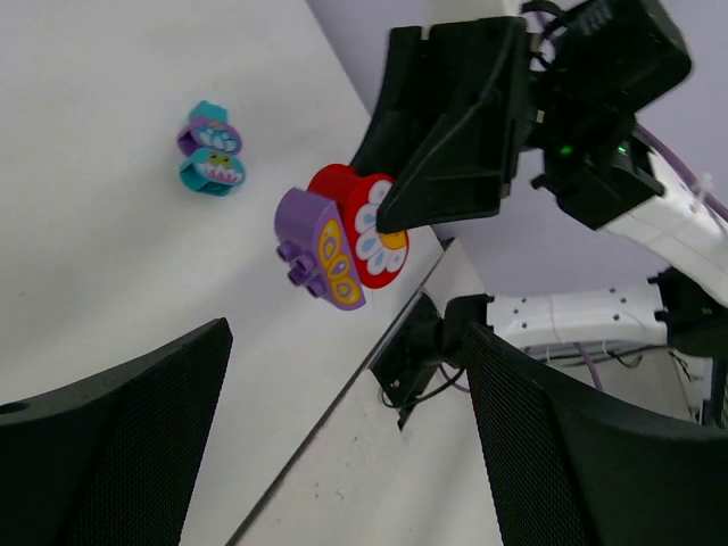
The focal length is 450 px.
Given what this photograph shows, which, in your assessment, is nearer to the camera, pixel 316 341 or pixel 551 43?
pixel 551 43

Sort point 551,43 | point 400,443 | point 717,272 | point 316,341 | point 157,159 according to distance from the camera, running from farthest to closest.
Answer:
point 400,443 > point 316,341 > point 157,159 > point 717,272 > point 551,43

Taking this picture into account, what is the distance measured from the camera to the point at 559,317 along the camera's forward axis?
496 mm

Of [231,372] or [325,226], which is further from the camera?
[231,372]

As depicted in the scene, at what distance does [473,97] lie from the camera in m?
0.223

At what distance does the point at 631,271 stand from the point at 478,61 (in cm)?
67.6

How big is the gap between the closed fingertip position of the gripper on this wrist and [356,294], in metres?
0.074

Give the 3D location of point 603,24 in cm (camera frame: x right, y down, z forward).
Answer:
(14.1, -14.7, 25.7)

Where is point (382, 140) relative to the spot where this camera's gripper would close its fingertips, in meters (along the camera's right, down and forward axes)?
(0.017, -0.094, 0.102)

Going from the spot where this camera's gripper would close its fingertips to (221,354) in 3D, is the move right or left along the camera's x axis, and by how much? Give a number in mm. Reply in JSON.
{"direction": "left", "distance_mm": 40}

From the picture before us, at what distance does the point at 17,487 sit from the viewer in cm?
6.0

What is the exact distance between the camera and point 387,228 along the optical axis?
0.722 feet

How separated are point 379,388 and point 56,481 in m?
0.554

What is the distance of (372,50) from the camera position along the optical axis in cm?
75.2

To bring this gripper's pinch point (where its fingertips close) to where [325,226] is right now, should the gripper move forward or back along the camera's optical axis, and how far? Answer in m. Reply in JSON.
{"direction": "forward", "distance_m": 0.051}

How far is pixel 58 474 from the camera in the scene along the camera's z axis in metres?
0.068

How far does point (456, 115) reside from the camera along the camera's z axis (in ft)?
0.728

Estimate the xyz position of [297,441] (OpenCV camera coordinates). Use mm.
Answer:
(-72, 184, 492)

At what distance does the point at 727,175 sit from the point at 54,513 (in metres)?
0.807

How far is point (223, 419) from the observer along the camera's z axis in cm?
43.7

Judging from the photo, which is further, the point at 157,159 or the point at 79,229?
the point at 157,159

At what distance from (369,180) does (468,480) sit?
2.142 ft

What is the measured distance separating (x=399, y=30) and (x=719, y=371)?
2.073 ft

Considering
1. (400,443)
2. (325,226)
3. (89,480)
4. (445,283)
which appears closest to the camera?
(89,480)

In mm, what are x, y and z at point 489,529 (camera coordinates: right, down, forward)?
(209, 417, 725)

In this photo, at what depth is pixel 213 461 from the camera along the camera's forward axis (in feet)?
1.372

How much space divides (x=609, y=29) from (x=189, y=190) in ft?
1.314
